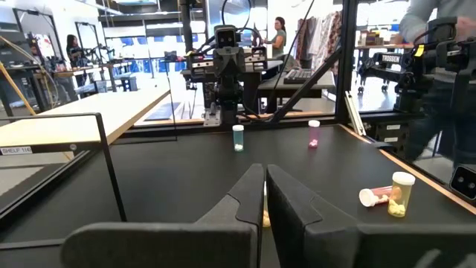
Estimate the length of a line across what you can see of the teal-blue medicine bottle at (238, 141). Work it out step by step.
Physical size: about 6.7 cm
Edge pixels: (238, 125), (238, 151)
Size in pixels = 151 - 125 = 26 px
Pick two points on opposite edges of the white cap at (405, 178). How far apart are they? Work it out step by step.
Physical size: about 2.8 cm
Edge pixels: (393, 178), (414, 178)
Size in pixels = 414 - 393 = 21 px
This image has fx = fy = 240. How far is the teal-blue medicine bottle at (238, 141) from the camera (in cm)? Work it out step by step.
Depth = focal length * physical size / size in pixels = 240 * 6.7 / 26 = 61.8 cm
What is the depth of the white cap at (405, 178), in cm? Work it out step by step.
Depth = focal length * physical size / size in pixels = 240 * 2.8 / 21 = 32.0 cm
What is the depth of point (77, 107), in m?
0.48
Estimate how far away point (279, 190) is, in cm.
8.2
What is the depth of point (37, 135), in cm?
31.2
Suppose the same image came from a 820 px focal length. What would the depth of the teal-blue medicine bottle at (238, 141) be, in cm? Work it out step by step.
Depth = focal length * physical size / size in pixels = 820 * 6.7 / 26 = 211.3 cm
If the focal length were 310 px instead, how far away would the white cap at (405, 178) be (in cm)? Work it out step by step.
Depth = focal length * physical size / size in pixels = 310 * 2.8 / 21 = 41.3 cm
